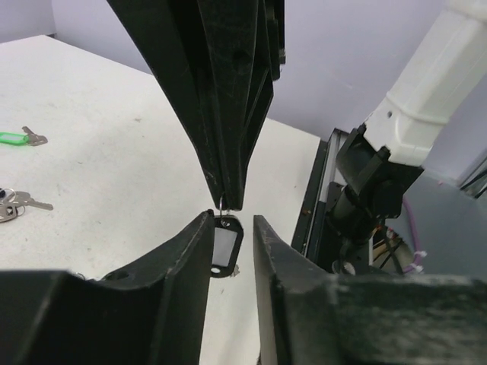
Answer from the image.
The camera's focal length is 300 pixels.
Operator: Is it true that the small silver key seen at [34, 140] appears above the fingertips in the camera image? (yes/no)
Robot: yes
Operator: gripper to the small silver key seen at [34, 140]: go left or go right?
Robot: left
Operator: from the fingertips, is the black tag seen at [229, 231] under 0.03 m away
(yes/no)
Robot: yes
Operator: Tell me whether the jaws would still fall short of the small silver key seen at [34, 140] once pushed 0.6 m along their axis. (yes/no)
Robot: no
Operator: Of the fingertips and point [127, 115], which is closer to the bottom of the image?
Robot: the fingertips
